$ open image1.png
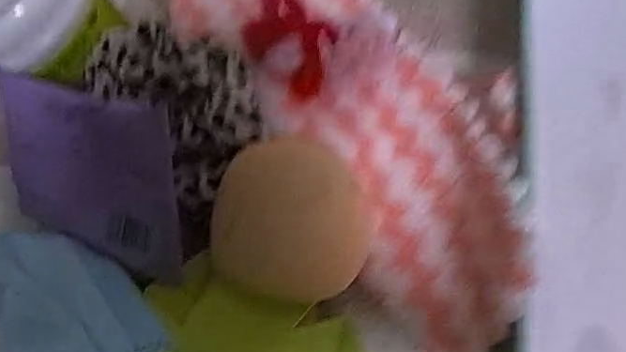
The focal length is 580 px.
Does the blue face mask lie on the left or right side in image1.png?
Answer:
left
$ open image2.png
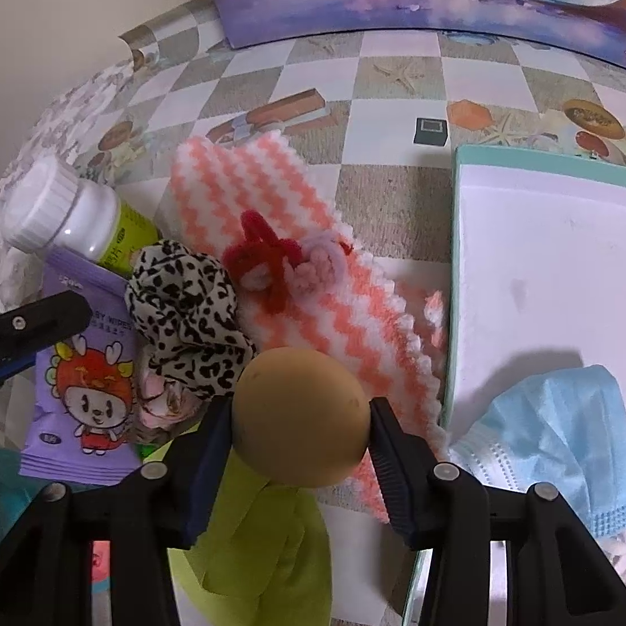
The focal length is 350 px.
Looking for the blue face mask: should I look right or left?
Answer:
right
